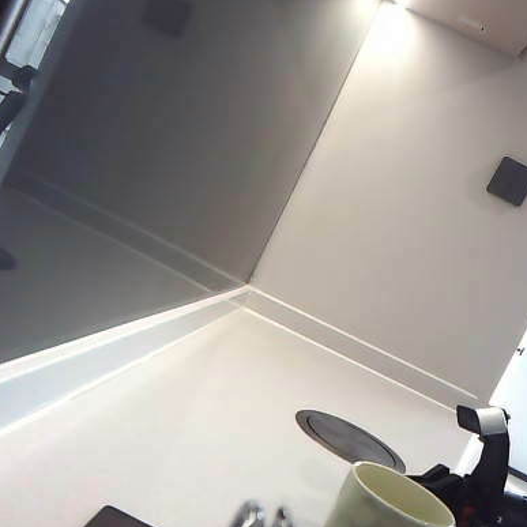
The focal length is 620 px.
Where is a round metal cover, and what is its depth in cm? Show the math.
Position in the image: (347, 440)
Edges: (295, 415), (405, 470)
Size in pixels = √((405 - 295)² + (470 - 415)²) = 123 px
True size ≈ 16.4 cm
Depth = focal length × true size / size in pixels = 620 × 16.4 / 123 = 82.7 cm
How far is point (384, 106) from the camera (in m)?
1.315
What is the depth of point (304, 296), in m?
1.369
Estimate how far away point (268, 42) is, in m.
0.792
